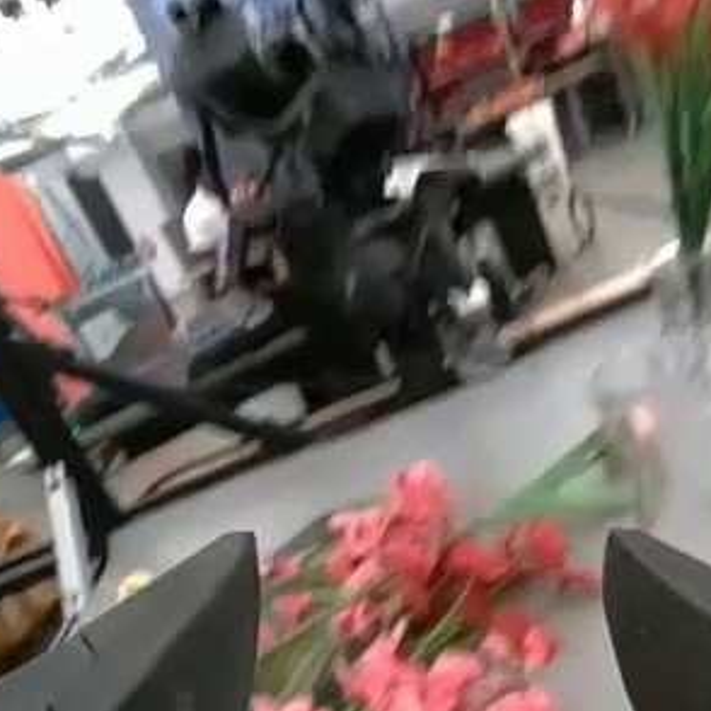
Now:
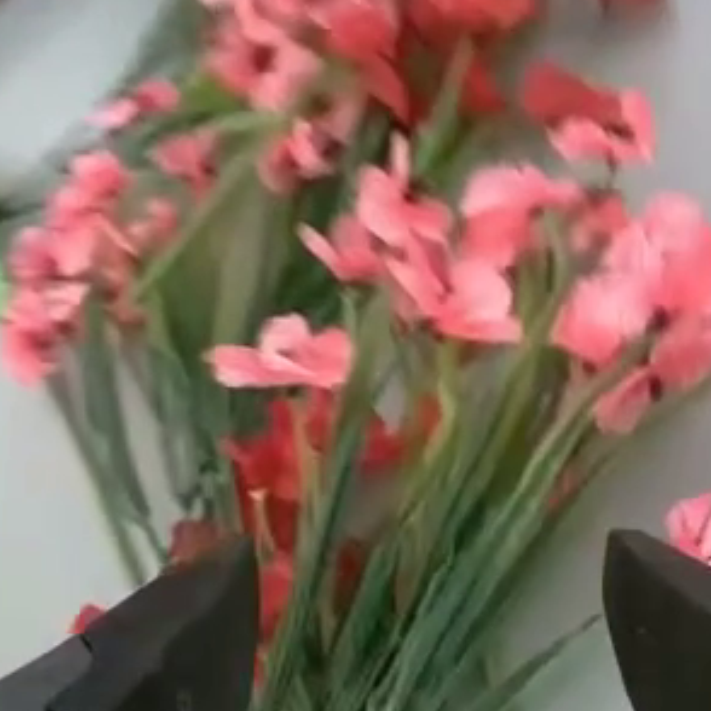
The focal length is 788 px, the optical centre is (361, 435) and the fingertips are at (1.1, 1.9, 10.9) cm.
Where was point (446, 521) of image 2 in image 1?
out of view
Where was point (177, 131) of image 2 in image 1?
[293, 590]
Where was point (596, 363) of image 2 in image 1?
out of view
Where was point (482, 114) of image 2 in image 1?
[472, 628]
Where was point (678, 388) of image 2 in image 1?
out of view
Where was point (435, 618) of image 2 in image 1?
out of view
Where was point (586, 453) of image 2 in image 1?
out of view
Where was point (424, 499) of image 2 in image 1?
out of view
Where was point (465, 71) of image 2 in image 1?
[463, 600]
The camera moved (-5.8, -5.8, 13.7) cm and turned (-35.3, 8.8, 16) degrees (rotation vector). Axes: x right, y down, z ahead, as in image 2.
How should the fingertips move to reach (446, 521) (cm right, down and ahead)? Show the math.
In image 1: out of view, so can't triangulate
Depth: about 20.3 cm
Right of the camera = (x - centre x) * depth / focal length = (446 - 361) * 20.3 / 788 = 2.2 cm
Down from the camera = (y - centre y) * depth / focal length = (521 - 435) * 20.3 / 788 = 2.2 cm
From the fingertips = (right, down, depth) - fingertips = (2.2, 2.2, 20.3) - (1.1, 1.9, 10.9) = (1.1, 0.3, 9.4) cm
Between the fingers? no
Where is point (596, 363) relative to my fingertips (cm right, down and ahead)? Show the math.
In image 1: out of view, so can't triangulate
Depth: about 19.4 cm
Right of the camera = (x - centre x) * depth / focal length = (596 - 361) * 19.4 / 788 = 5.8 cm
Down from the camera = (y - centre y) * depth / focal length = (363 - 435) * 19.4 / 788 = -1.8 cm
From the fingertips = (right, down, depth) - fingertips = (5.8, -1.8, 19.4) - (1.1, 1.9, 10.9) = (4.7, -3.7, 8.5) cm
Between the fingers? no
